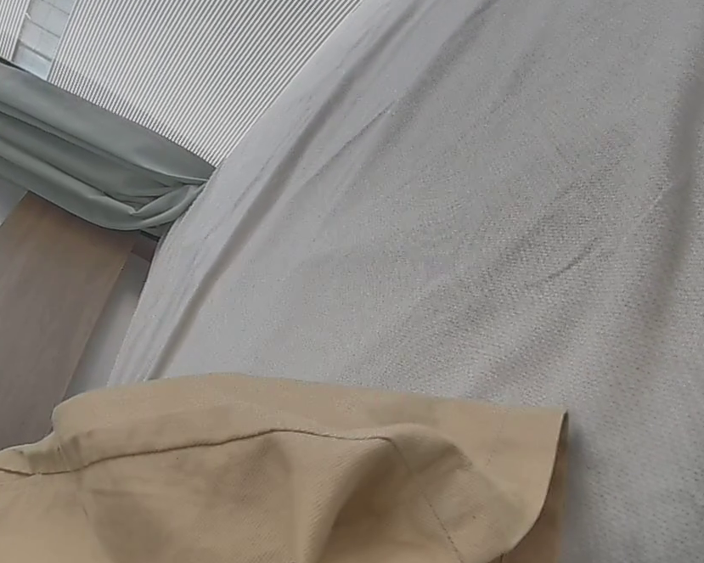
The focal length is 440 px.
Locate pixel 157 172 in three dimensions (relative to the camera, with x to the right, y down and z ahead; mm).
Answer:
(-571, -335, 1227)

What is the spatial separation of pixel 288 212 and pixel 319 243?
127mm

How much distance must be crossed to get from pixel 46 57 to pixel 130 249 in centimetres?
66.0

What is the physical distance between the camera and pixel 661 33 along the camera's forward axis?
0.652ft

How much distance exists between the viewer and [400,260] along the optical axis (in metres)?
0.29

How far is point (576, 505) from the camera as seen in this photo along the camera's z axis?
0.425 feet

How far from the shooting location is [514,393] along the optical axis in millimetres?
173

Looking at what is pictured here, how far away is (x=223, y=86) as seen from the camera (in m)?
1.20

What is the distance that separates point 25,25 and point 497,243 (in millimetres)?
1485

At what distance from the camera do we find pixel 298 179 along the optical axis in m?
0.54

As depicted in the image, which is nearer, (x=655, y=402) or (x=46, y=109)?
(x=655, y=402)

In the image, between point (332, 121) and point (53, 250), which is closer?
point (332, 121)

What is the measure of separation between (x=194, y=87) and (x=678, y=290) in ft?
4.36

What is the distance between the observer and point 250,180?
0.80 metres

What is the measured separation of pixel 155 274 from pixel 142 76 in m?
0.60

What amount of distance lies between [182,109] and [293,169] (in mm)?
868

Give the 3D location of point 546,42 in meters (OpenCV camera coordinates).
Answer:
(0.135, -0.165, 0.278)

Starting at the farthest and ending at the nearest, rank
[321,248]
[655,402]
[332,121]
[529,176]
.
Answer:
[332,121]
[321,248]
[529,176]
[655,402]

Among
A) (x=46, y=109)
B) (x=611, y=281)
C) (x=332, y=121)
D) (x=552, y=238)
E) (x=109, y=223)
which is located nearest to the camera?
(x=611, y=281)

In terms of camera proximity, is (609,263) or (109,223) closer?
(609,263)

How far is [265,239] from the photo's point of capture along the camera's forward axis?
522mm

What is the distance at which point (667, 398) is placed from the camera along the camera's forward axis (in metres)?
0.12

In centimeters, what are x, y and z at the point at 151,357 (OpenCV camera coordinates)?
(-35.1, 12.9, 71.2)
